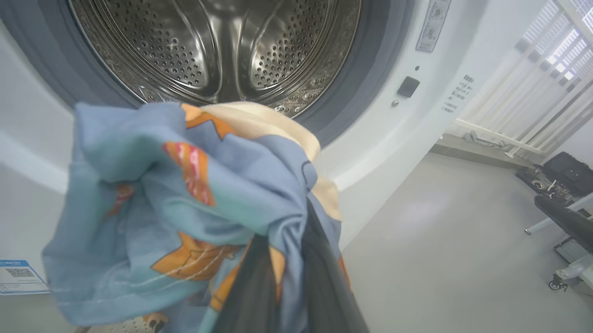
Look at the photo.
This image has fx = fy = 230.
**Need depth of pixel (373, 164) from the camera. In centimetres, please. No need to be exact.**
33

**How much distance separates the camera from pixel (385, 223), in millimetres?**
826

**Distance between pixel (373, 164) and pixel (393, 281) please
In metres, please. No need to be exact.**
0.47

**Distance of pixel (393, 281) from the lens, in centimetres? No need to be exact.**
64

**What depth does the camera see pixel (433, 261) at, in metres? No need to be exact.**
0.76

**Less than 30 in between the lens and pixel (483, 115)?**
no

